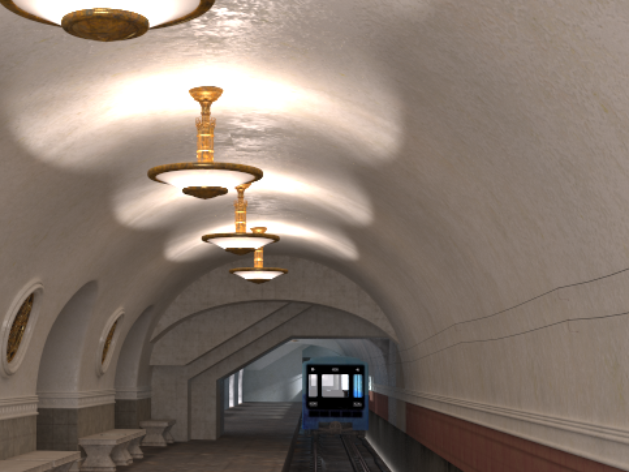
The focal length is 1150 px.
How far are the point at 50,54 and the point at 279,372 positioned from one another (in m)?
54.3

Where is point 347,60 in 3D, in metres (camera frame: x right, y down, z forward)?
(0.22, -1.25, 8.41)

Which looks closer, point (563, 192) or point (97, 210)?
point (563, 192)

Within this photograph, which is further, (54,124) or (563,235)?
(54,124)

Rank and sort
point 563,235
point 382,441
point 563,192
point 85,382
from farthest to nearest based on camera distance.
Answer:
point 382,441 → point 85,382 → point 563,235 → point 563,192

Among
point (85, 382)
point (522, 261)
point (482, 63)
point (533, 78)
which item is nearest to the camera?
point (533, 78)

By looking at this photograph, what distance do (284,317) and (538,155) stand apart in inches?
742

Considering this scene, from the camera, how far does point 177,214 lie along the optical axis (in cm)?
1643

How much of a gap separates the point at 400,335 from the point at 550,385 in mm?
13606

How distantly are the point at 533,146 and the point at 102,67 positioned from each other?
345 cm

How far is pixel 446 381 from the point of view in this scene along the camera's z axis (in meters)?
17.1

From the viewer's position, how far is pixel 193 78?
971 cm

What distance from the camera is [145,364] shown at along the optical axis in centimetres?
2441

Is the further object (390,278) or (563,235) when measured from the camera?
(390,278)

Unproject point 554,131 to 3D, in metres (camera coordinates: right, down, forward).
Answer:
(1.33, -0.58, 6.74)

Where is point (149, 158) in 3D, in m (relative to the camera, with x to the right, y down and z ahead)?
(-1.79, -0.84, 12.46)

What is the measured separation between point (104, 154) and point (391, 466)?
2106 centimetres

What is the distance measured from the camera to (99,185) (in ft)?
41.2

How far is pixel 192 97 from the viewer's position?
400 inches

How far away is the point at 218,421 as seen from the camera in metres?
27.1

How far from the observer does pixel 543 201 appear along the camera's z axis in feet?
25.8

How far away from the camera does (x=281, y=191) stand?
51.0ft

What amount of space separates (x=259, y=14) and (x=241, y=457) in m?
14.4
